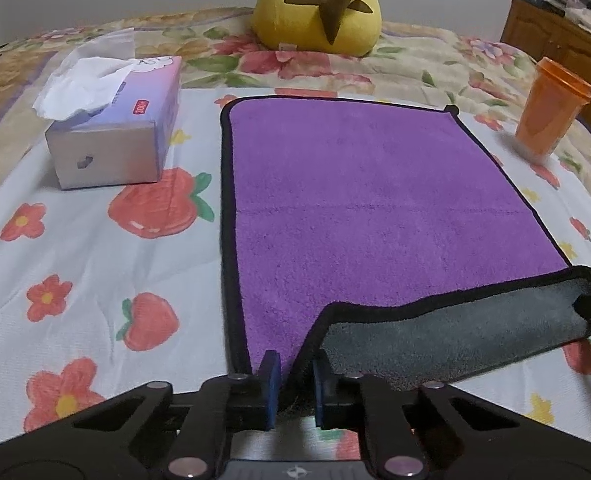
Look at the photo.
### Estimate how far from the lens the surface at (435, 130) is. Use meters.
Depth: 0.397 meters.

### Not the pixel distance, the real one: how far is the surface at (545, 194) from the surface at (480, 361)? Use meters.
Approximately 0.283 meters.

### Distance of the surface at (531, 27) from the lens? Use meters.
Estimated at 1.313 meters.

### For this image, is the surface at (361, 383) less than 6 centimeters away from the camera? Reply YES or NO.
NO

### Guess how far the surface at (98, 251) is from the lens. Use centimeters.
Around 21.8 centimeters.

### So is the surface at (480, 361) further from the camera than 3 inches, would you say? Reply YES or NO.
YES

